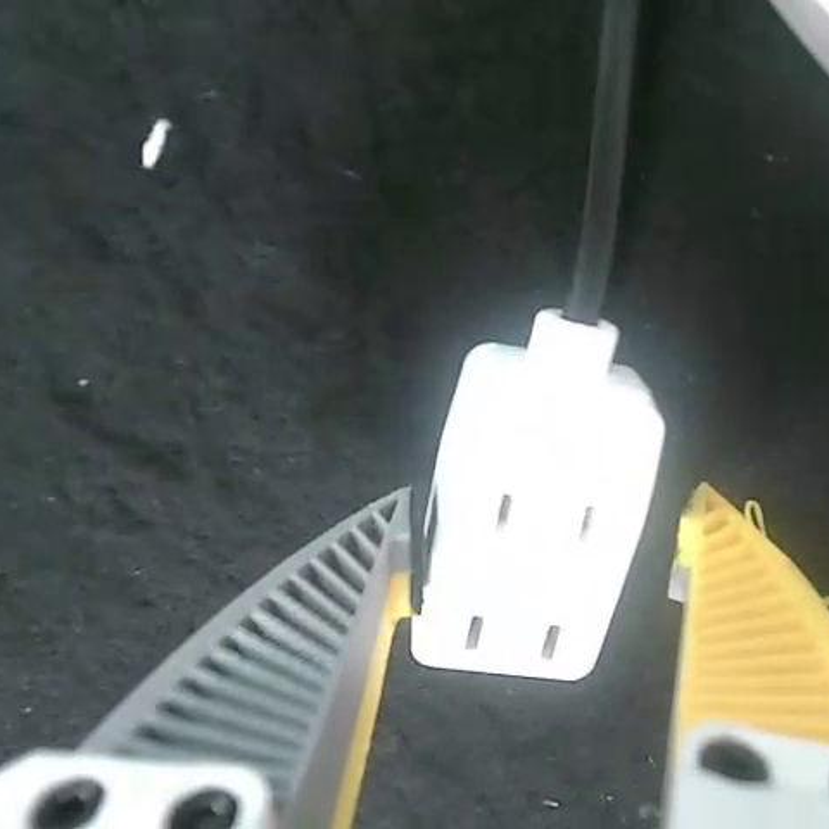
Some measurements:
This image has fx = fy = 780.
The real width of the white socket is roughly 3.1cm.
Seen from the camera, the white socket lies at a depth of 10.9cm.
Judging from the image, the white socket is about 5.5cm long.
